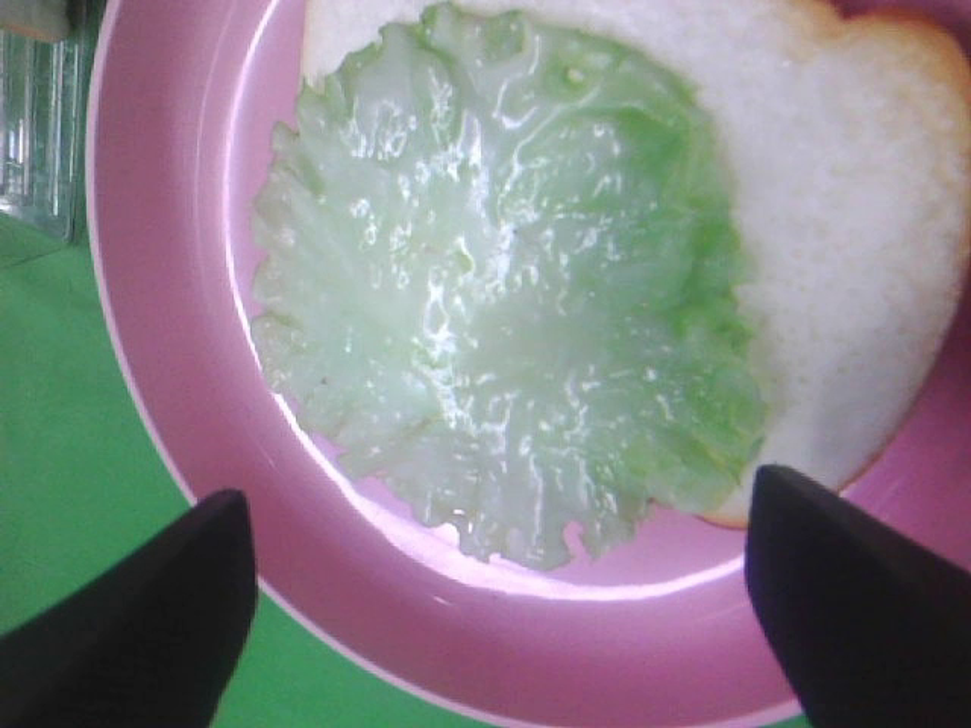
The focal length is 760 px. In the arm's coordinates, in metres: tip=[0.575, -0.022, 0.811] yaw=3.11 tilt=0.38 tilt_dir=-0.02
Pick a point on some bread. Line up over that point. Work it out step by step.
Bread: pixel (821, 226)
Going straight down, the gripper lands at: (556, 421)
Gap right in the image ~ 0.044 m
Gap up in the image ~ 0.044 m
Image right, in the arm's axes = (cos(yaw), sin(yaw)) = (cos(3.11), sin(3.11)) = (-1.000, 0.032)
Image up, in the arm's axes = (-sin(yaw), cos(yaw)) = (-0.032, -1.000)
Move = gap right * image right + gap up * image up = 0.044 * (-1.000, 0.032) + 0.044 * (-0.032, -1.000) = (-0.045, -0.043) m
Goal = tip + move = (0.575, -0.022) + (-0.045, -0.043) = (0.530, -0.065) m
Distance to move = sqrt((-0.045)**2 + (-0.043)**2) = 0.062 m
Lined up already (within 0.02 m)? 0.062 >= 0.02, so no
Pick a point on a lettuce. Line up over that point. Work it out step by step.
Lettuce: pixel (501, 304)
Going straight down, the gripper lands at: (556, 421)
Gap right in the image ~ -0.013 m
Gap up in the image ~ 0.024 m
Image right, in the arm's axes = (cos(yaw), sin(yaw)) = (cos(3.11), sin(3.11)) = (-1.000, 0.032)
Image up, in the arm's axes = (-sin(yaw), cos(yaw)) = (-0.032, -1.000)
Move = gap right * image right + gap up * image up = -0.013 * (-1.000, 0.032) + 0.024 * (-0.032, -1.000) = (0.012, -0.024) m
Goal = tip + move = (0.575, -0.022) + (0.012, -0.024) = (0.587, -0.046) m
Distance to move = sqrt(0.012**2 + (-0.024)**2) = 0.027 m
Lined up already (within 0.02 m)? 0.027 >= 0.02, so no
